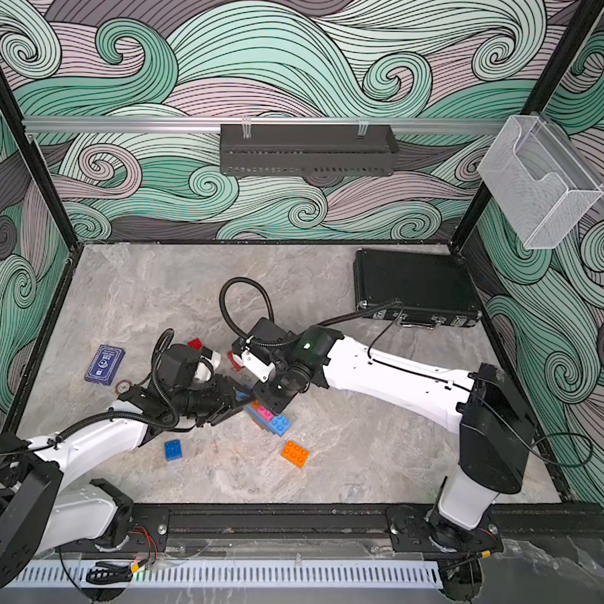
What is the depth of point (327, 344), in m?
0.581
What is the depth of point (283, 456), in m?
0.838
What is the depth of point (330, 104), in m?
0.953
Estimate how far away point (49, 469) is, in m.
0.441
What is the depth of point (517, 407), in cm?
46.9
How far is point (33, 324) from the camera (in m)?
1.068
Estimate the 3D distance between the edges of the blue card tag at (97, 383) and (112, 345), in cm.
9.4
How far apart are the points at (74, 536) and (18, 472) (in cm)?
17.4
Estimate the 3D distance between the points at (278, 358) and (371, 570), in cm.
43.5
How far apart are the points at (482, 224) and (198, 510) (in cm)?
104.7
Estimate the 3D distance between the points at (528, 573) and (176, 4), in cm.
123.3
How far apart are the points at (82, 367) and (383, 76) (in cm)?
96.2
